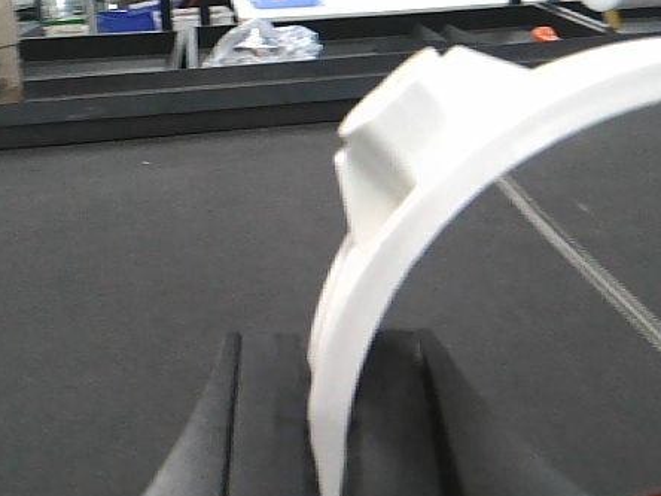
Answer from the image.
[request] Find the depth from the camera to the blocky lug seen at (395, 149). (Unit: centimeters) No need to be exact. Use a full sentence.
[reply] The z-distance from the camera to the blocky lug seen at (395, 149) is 10 cm.
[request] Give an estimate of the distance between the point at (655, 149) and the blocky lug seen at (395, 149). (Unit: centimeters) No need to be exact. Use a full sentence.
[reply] The distance separating the point at (655, 149) and the blocky lug seen at (395, 149) is roughly 114 cm.
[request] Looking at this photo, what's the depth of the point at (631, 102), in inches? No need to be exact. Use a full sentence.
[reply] From the lens, the point at (631, 102) is about 4 in away.
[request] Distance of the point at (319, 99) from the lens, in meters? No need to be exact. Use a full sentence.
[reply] Measured from the camera, the point at (319, 99) is 1.28 m away.
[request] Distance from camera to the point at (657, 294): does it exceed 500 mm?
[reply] yes
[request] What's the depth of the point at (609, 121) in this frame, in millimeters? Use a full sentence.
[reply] The depth of the point at (609, 121) is 1224 mm.
